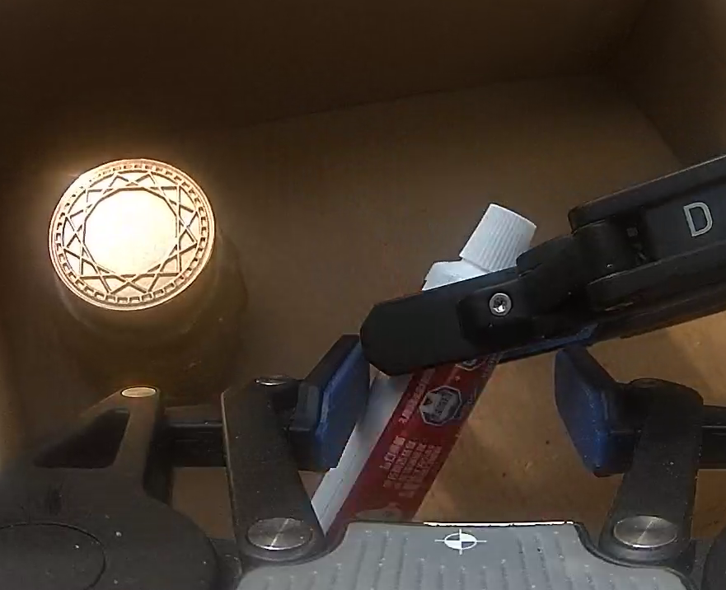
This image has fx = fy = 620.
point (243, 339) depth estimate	23.1 centimeters
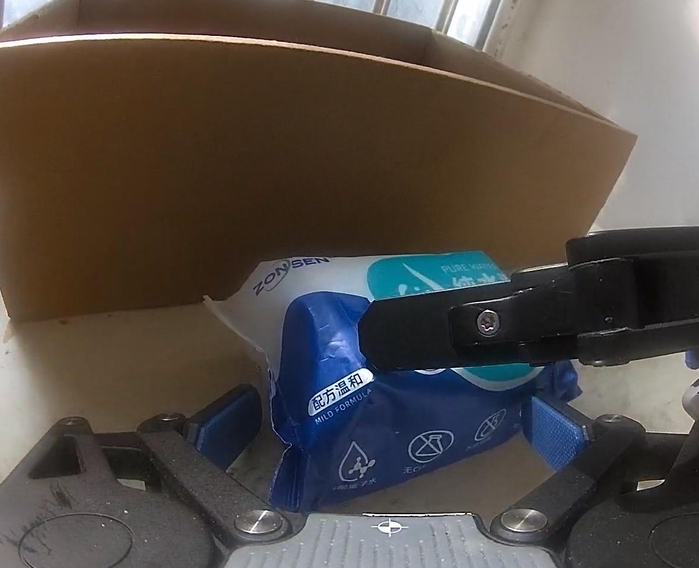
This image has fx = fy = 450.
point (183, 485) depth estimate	7.2 centimeters
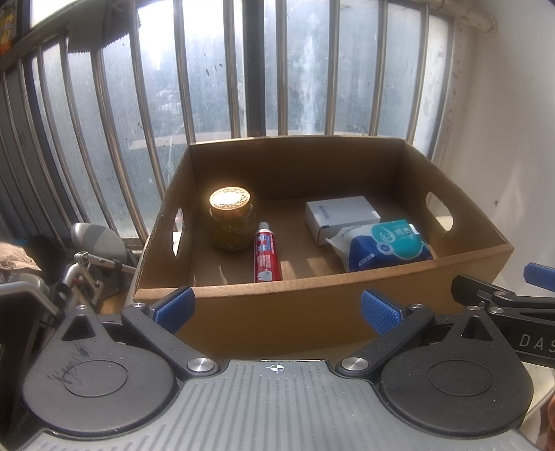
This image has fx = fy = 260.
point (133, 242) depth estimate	85.6 centimeters
